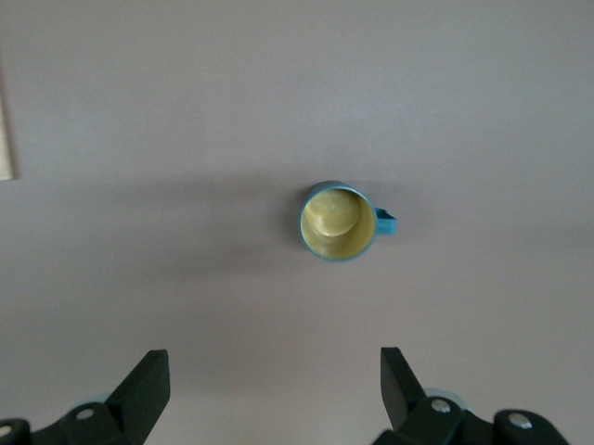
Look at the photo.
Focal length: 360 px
Q1. What's the range from the camera to the point at 290,252, in m?
A1. 0.481 metres

Q2. Say the depth of the point at 580,241. In m, please.
A2. 0.466 metres

Q3. I want to know how far the point at 365,109 is from the camera. In m, please.
A3. 0.439 metres

Q4. Depth to the point at 312,63, please. In m, please.
A4. 0.430 metres

Q5. Can you tell how far the point at 167,37 is from the camera, in m?
A5. 0.428 metres

